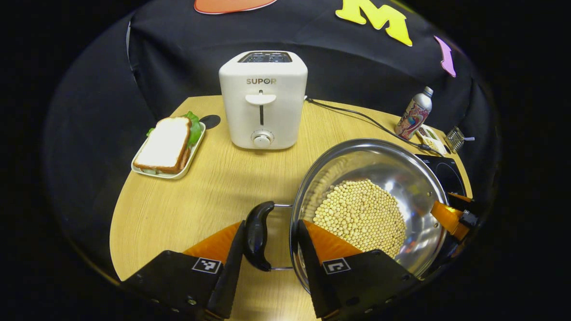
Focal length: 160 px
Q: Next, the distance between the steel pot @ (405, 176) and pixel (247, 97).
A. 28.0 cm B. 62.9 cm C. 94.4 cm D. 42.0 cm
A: A
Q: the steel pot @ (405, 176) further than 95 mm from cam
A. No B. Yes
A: B
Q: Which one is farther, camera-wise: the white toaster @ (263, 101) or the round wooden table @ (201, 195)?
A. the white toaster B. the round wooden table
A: B
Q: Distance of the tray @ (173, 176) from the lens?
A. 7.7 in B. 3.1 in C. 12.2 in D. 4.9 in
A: A
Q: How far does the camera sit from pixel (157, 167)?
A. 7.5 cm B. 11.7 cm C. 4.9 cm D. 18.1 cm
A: D
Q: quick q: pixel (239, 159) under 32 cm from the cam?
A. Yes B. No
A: A
